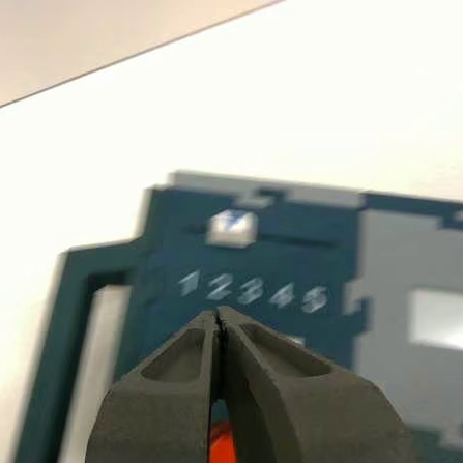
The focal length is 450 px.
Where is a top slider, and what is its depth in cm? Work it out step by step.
Position in the image: (231, 229)
Edge pixels: (207, 228), (257, 228)
Size in pixels = 257 - 207 = 50 px
Real size ≈ 2.5 cm
Depth = focal length * real size / size in pixels = 450 * 2.5 / 50 = 22.5 cm
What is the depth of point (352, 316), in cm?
20.8
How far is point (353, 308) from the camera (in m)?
0.21
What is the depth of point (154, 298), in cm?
21.8
